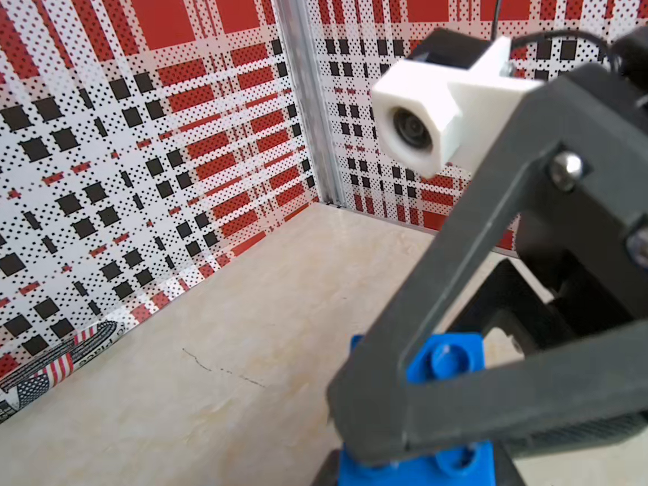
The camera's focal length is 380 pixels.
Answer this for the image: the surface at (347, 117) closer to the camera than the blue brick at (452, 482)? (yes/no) no
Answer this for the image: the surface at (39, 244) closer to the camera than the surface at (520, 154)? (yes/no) no
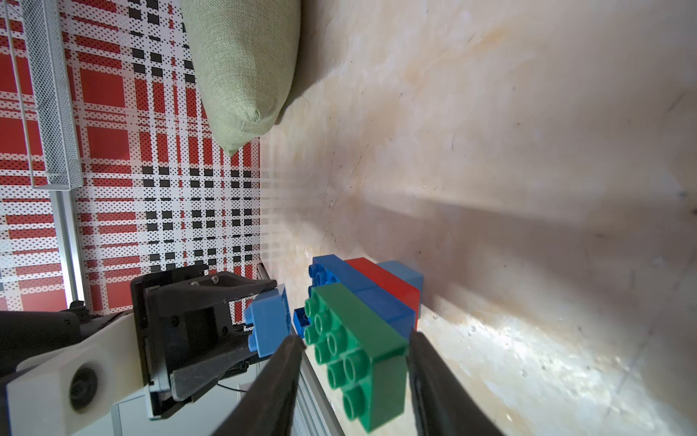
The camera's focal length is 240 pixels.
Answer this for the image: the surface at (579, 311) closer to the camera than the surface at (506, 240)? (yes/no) yes
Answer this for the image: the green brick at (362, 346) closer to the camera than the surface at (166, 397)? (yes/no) yes
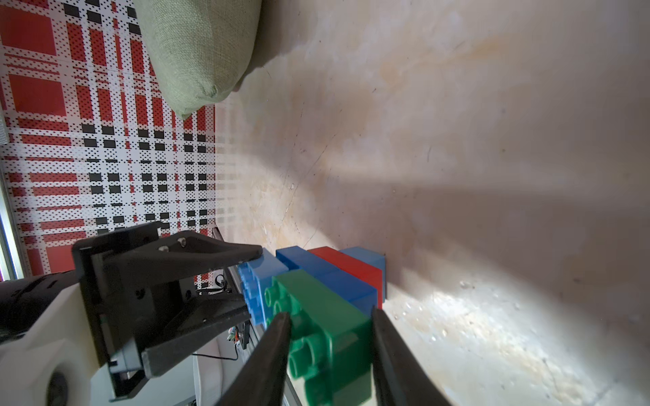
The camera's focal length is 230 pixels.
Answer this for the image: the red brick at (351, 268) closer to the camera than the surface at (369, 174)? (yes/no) yes
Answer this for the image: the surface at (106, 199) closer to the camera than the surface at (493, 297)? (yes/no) no
